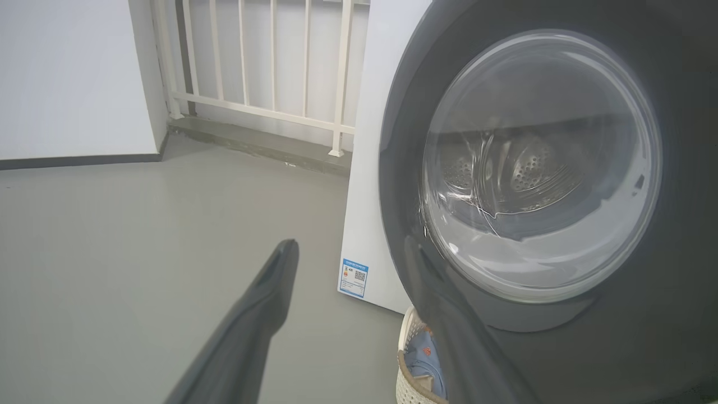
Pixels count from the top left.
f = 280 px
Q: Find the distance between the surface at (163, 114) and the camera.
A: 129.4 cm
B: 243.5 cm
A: A
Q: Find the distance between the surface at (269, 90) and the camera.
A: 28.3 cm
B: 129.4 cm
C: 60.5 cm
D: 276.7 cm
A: B
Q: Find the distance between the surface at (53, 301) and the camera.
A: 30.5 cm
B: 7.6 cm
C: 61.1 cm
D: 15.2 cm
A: C
